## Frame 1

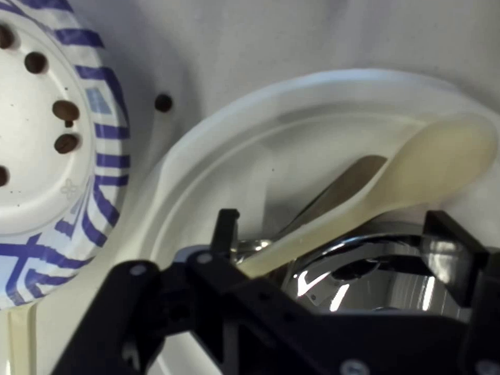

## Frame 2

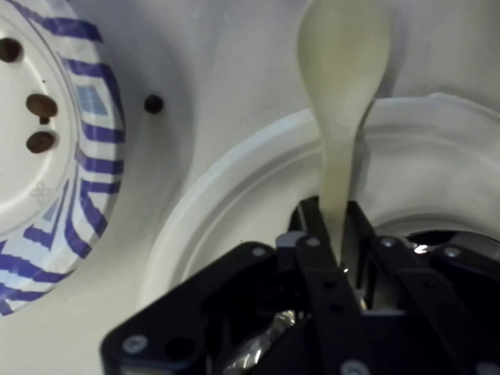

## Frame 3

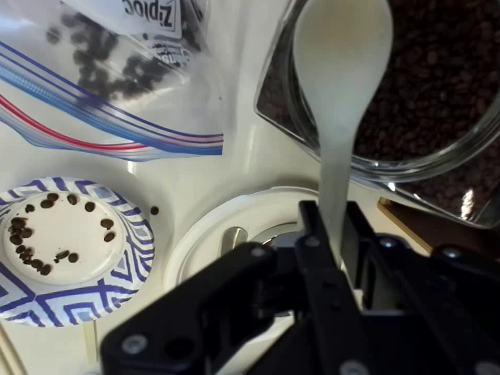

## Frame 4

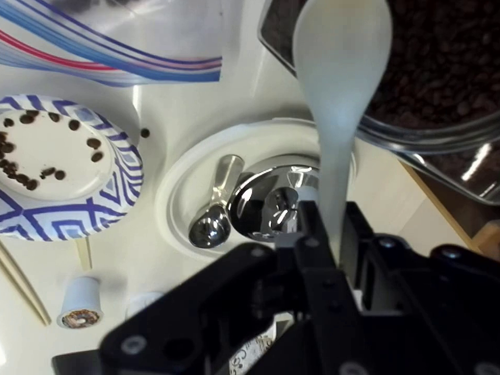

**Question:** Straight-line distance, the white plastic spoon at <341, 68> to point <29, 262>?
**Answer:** 41.2cm

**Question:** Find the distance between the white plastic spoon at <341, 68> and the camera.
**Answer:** 13.7cm

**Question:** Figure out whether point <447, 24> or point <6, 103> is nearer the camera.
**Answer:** Point <447, 24>

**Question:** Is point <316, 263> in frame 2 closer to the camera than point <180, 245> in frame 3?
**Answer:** Yep

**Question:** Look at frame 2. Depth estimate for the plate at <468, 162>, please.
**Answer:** 17.0cm

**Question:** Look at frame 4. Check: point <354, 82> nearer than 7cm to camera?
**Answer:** Nope

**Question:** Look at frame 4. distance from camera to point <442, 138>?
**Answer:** 17.1cm

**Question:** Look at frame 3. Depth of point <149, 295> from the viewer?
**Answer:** 41.6cm

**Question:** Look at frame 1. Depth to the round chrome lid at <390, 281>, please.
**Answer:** 17.8cm

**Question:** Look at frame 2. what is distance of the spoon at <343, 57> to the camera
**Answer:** 15.3cm

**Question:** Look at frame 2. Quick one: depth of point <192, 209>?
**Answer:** 15.6cm

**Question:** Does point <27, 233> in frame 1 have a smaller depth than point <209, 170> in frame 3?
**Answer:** Yep

